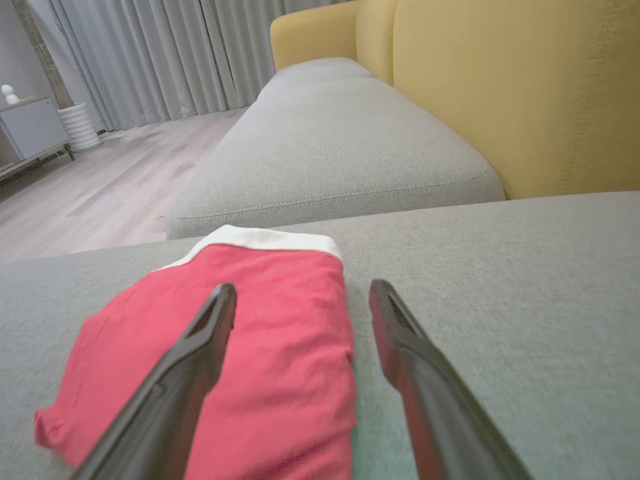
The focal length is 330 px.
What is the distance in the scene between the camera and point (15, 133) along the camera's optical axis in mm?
2001

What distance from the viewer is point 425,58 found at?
37.44 inches

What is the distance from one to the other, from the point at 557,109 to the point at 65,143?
9.947 ft

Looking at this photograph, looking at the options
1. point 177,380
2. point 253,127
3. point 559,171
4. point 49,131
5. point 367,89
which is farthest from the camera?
point 49,131

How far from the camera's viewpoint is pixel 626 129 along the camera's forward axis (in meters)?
0.41

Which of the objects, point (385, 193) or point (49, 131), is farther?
point (49, 131)

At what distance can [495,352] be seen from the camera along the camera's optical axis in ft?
0.60

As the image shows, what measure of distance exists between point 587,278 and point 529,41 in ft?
1.30

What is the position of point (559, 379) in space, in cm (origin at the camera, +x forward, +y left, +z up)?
(16.7, -12.1, -7.1)

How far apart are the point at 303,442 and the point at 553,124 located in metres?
0.51

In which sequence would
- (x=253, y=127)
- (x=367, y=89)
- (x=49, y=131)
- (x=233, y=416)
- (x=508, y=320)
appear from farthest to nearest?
(x=49, y=131) > (x=367, y=89) > (x=253, y=127) > (x=508, y=320) > (x=233, y=416)

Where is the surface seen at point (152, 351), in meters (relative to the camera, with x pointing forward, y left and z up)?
(0.169, 0.091, -0.060)

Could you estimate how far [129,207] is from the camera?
150.0cm

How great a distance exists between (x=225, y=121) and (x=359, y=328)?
118.70 inches

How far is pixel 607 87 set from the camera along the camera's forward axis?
15.64 inches

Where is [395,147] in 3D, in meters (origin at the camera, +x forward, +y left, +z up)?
(0.579, -0.127, 0.155)

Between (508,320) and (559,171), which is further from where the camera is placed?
(559,171)

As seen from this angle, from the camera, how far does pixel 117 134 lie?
10.439 feet

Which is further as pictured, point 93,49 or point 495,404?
point 93,49

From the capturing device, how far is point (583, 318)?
19.9 cm

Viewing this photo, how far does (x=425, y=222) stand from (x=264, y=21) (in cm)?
337.9

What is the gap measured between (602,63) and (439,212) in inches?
10.28

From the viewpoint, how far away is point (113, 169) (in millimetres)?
2124
